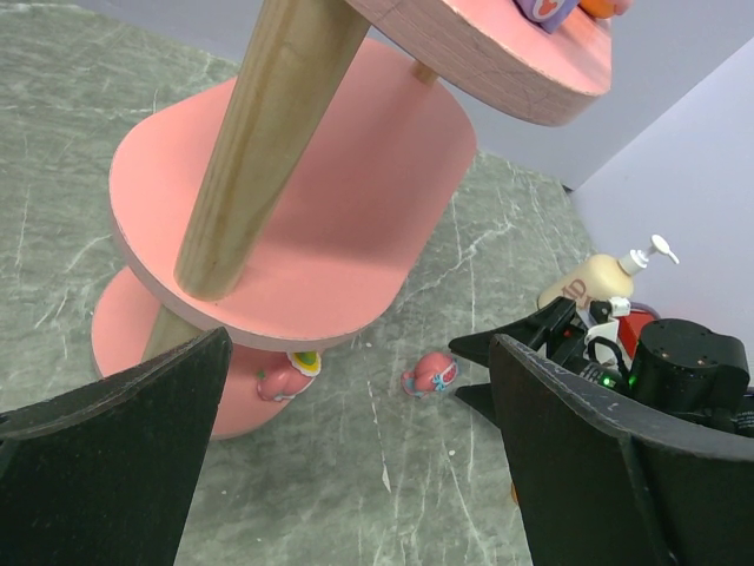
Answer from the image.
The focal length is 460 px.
Is the pink toy near [436, 370] right of the gripper or left of it?
Answer:
Right
How far must you still advance to be level with the pink toy near [436, 370]? No need to be exact.
Answer:
~148 mm
